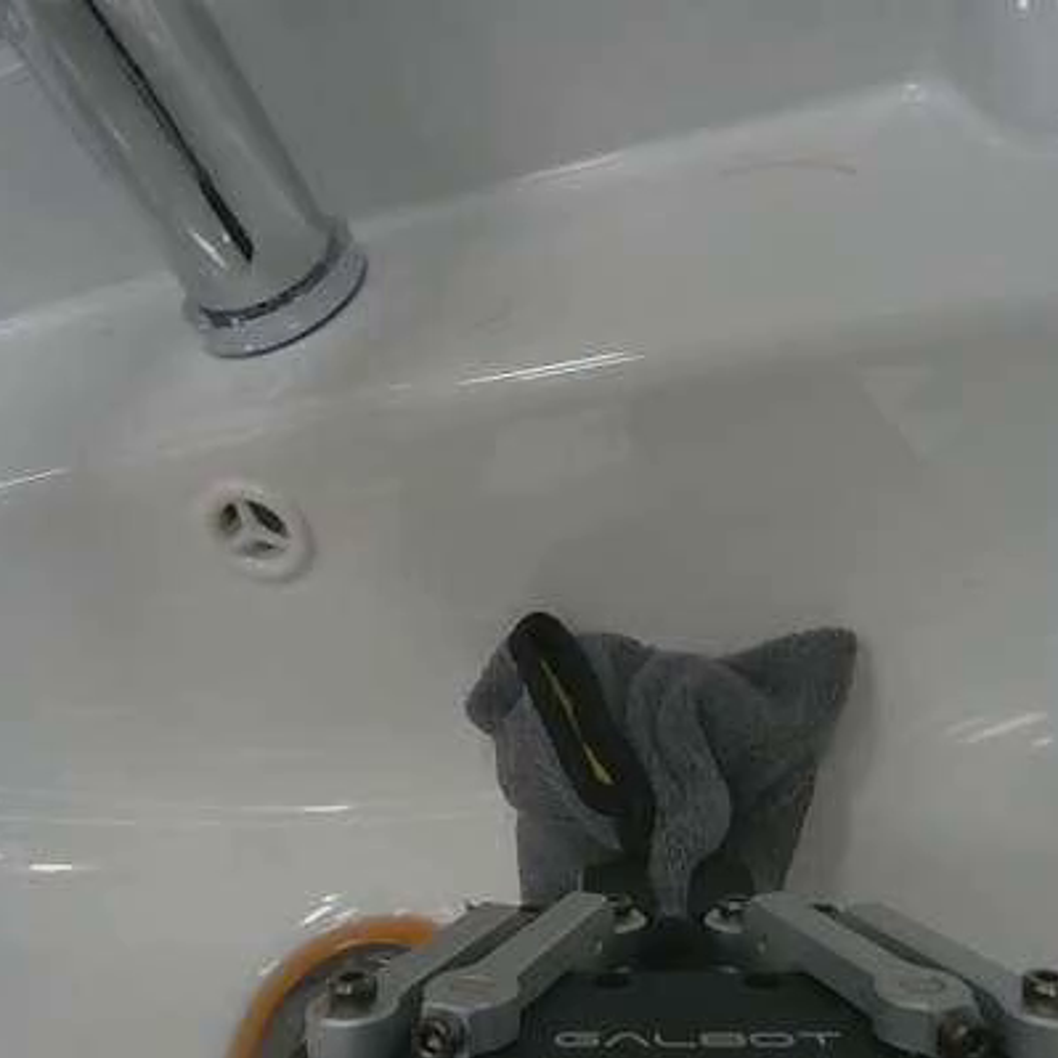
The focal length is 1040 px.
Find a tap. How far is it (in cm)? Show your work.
Pixel: (200, 160)
Edges: (124, 184), (256, 100)
Size in the image = sqrt((256 - 124)^2 + (184 - 100)^2) = 156 px
Real size: about 3.7 cm
Distance from the camera = focal length * real size / size in the image = 1040 * 3.7 / 156 = 24.7 cm
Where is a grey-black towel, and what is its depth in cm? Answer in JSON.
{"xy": [677, 719], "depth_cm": 20.7}
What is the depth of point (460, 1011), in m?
0.118
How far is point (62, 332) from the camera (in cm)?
32.0
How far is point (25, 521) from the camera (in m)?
0.273
